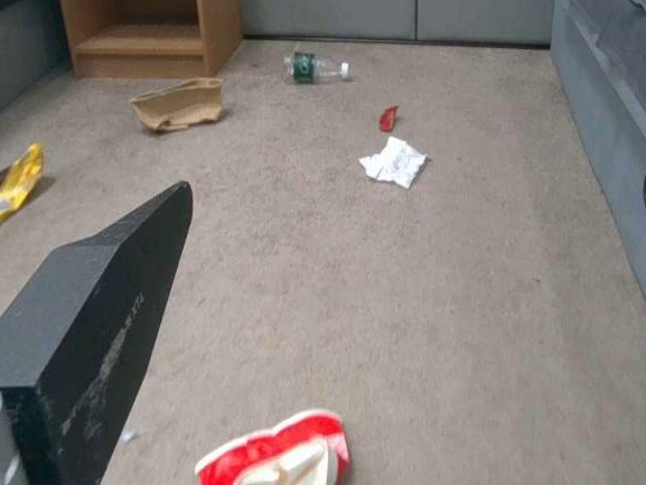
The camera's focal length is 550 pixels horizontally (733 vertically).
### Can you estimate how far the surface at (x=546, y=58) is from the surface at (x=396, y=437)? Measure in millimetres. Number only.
1110

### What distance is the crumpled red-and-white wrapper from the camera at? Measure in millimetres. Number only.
564

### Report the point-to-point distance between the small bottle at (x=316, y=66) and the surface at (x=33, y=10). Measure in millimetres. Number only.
735

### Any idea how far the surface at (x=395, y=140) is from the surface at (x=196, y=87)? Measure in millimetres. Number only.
472

